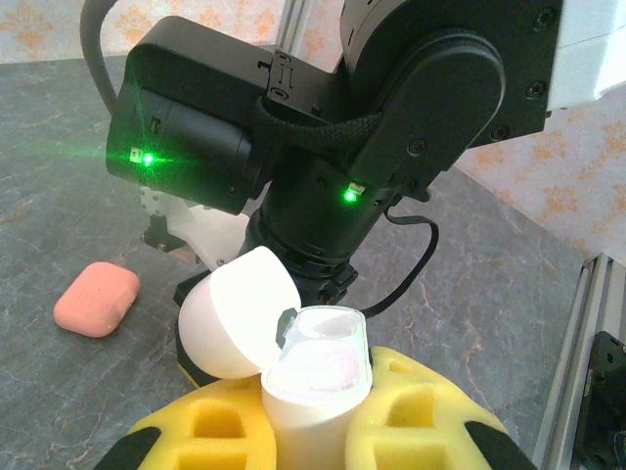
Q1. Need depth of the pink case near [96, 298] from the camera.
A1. The pink case near [96, 298] sits about 11.1 in away.

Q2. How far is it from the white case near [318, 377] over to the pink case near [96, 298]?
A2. About 10.4 in apart.

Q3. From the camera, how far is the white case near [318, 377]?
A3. Approximately 2.8 in.

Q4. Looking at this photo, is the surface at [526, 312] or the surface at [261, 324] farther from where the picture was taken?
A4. Farther: the surface at [526, 312]

